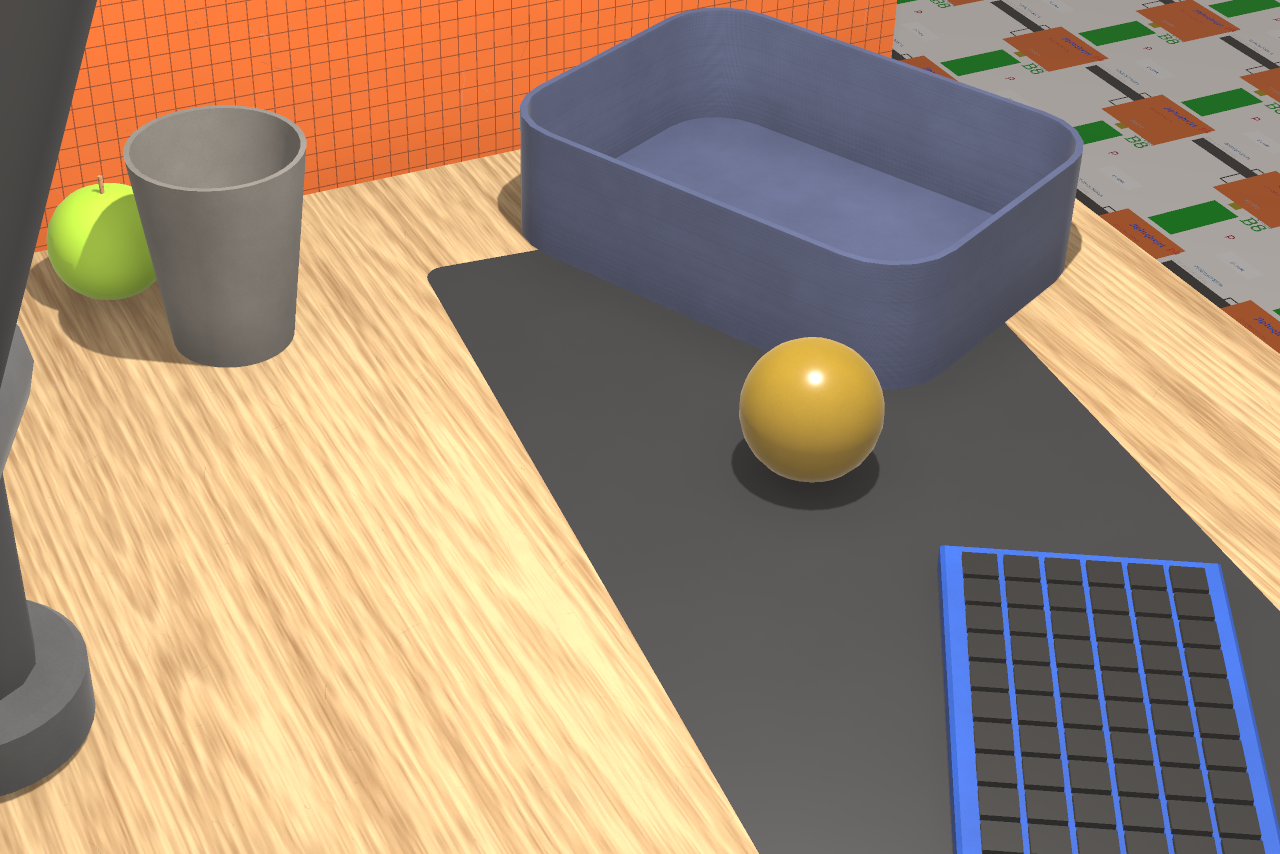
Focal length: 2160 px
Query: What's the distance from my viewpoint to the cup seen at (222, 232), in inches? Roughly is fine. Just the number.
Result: 42
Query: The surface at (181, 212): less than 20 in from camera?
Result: No
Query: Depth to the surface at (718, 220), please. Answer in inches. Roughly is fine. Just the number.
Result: 45
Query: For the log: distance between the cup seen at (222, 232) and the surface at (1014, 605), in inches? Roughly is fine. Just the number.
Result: 17
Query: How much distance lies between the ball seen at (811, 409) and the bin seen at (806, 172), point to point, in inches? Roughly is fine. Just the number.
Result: 13
